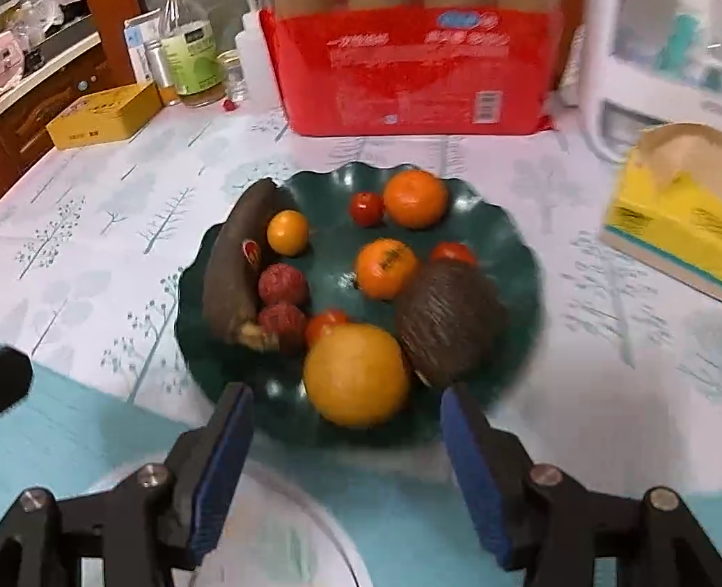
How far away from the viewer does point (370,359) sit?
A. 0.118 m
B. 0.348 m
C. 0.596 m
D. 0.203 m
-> D. 0.203 m
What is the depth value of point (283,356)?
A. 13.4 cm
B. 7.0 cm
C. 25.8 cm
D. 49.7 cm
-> C. 25.8 cm
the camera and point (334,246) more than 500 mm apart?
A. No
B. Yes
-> A. No
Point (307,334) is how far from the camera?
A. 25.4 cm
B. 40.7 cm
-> A. 25.4 cm
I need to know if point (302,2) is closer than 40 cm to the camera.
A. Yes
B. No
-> A. Yes
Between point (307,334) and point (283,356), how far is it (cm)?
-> 2.1 cm
